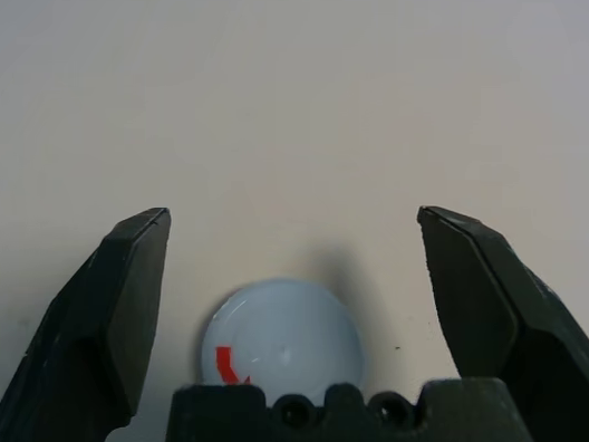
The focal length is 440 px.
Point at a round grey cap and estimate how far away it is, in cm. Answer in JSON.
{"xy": [283, 342], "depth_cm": 16.0}
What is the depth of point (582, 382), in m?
0.069
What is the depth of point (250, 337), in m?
0.161
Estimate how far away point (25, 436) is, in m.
0.062
